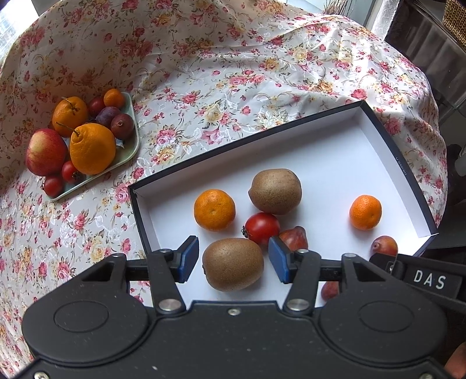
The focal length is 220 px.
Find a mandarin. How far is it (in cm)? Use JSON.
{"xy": [215, 209], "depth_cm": 21.0}
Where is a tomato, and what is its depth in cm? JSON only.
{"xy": [261, 228], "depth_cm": 21.1}
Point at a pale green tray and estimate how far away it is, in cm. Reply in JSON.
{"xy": [132, 146], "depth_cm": 28.0}
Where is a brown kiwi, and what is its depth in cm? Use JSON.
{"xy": [233, 268], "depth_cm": 18.3}
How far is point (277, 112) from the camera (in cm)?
29.1
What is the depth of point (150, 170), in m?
0.267
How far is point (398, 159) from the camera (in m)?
0.231
